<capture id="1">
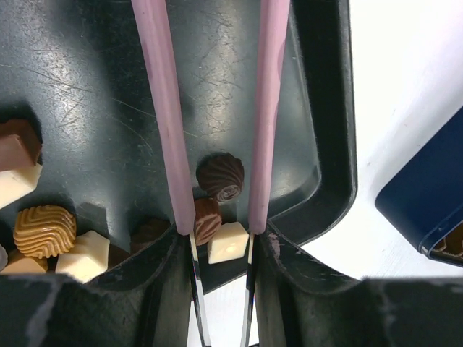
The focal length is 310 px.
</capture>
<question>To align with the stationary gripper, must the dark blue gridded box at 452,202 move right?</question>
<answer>No.</answer>
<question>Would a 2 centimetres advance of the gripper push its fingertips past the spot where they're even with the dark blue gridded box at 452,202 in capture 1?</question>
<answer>No.</answer>
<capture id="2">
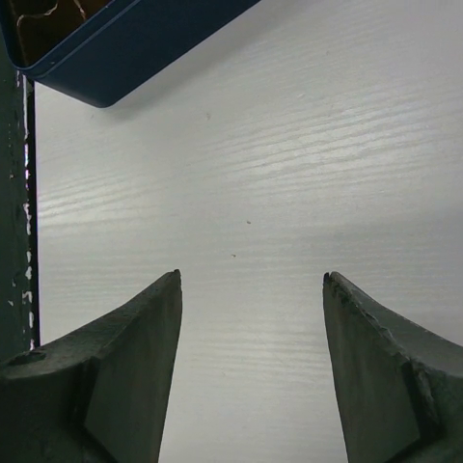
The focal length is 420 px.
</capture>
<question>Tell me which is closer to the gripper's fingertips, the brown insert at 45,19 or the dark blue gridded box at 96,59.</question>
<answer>The dark blue gridded box.</answer>
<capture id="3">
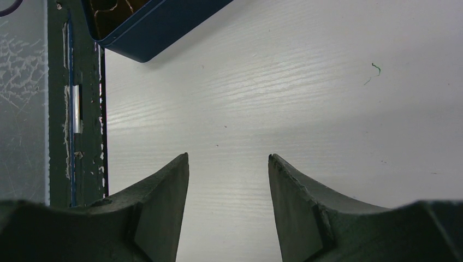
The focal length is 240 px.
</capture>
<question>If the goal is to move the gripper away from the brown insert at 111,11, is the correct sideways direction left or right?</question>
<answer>Right.</answer>
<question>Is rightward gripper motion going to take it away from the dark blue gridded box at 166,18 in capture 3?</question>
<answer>Yes.</answer>
